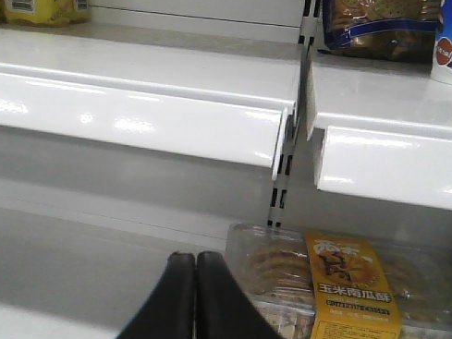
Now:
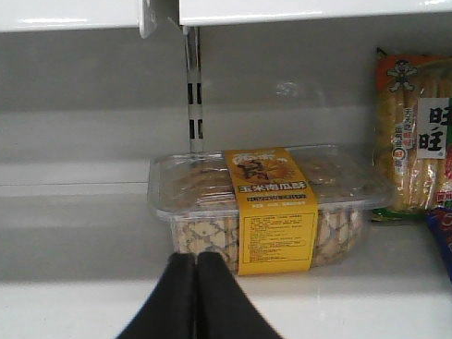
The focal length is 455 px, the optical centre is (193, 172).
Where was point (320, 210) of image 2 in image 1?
[402, 330]
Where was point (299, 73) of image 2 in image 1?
hidden
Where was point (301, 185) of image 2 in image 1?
[386, 297]
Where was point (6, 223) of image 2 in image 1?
[80, 252]
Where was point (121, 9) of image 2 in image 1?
[257, 151]
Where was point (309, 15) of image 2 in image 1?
out of view
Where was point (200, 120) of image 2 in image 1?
[284, 190]
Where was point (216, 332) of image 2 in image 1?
on the gripper
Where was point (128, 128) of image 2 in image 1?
[212, 184]
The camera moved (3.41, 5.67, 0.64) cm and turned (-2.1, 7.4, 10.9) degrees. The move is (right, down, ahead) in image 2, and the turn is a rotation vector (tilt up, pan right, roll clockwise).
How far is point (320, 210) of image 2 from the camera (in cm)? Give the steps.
Match in image 1: (402, 330)
Lens distortion: small
With the camera's turn undone = (402, 330) rotated by (2.1, -7.4, -10.9) degrees = (356, 270)
Parallax in y = 270 - 210 = 60 px
Pixels from centre = 270 - 172 = 98 px
Depth = (focal length * move down - pixels from centre * move ahead) / parallax = (455 * 5.67 - 98 * 0.64) / 60 = (2579.85 - 62.72) / 60 = 2517.13 / 60 = 42.0 cm
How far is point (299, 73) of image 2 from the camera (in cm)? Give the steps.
Match in image 1: hidden, so can't triangulate
Depth by eye: about 57.9 cm
